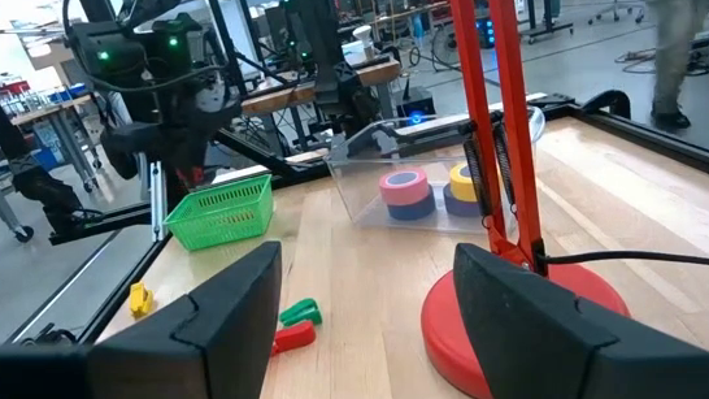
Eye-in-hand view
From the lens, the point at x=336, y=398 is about 32 cm away.
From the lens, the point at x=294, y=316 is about 39 cm away.
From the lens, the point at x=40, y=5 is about 407 cm away.
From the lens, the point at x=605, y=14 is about 500 cm away.
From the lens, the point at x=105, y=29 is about 47 cm away.
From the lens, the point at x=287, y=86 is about 205 cm away.
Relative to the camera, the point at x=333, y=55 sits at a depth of 69 cm.
